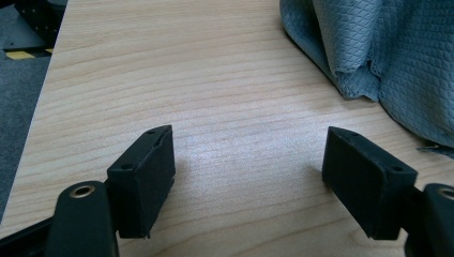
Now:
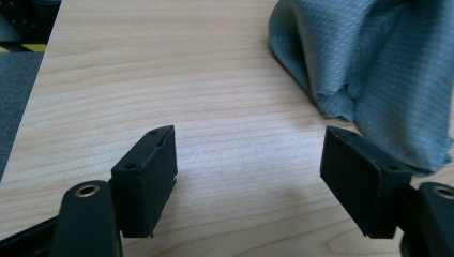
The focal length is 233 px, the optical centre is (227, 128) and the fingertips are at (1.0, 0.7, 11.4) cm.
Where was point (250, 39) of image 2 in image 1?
[260, 20]
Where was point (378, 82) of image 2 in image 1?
[407, 55]
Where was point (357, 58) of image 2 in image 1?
[380, 31]
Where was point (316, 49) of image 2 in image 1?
[334, 22]
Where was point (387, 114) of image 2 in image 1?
[418, 89]
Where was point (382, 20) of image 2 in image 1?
out of view
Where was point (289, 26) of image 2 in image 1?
[303, 1]
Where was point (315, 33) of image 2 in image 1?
[332, 3]
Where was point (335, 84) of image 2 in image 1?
[356, 59]
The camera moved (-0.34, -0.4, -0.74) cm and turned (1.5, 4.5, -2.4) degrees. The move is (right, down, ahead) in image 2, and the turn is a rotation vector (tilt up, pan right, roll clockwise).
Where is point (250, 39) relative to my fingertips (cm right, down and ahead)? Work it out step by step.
In image 1: (260, 20)
Lens distortion: small
Corrected for the turn = (260, 20) rotated by (-1.5, -4.5, 2.4) degrees = (245, 29)
Disparity in y = 29 - 39 = -10 px
Pixels from centre = 29 - 128 = -99 px
Depth = (focal length * move down - pixels from centre * move ahead) / disparity = (233 * (-0.4) - (-99) * (-0.74)) / (-10) = (-93.2 - 73.26) / (-10) = -166.46 / (-10) = 16.6 cm
Right of the camera = (x - centre x) * depth / focal length = (250 - 227) * 16.6 / 233 = 1.6 cm
Down from the camera = (y - centre y) * depth / focal length = (39 - 128) * 16.6 / 233 = -6.3 cm
From the fingertips = (right, down, depth) - fingertips = (1.6, -6.3, 16.6) - (1.0, 0.7, 11.4) = (0.6, -7.0, 5.2) cm
Between the fingers? no
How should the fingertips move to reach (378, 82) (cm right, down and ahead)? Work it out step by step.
In image 1: (407, 55)
Lens distortion: small
Corrected for the turn = (407, 55) rotated by (-1.5, -4.5, 2.4) degrees = (381, 72)
Disparity in y = 72 - 82 = -10 px
Pixels from centre = 72 - 128 = -56 px
Depth = (focal length * move down - pixels from centre * move ahead) / disparity = (233 * (-0.4) - (-56) * (-0.74)) / (-10) = (-93.2 - 41.44) / (-10) = -134.64 / (-10) = 13.5 cm
Right of the camera: about 8.9 cm
Down from the camera: about -2.7 cm
From the fingertips = (right, down, depth) - fingertips = (8.9, -2.7, 13.5) - (1.0, 0.7, 11.4) = (7.9, -3.4, 2.1) cm
Between the fingers? no
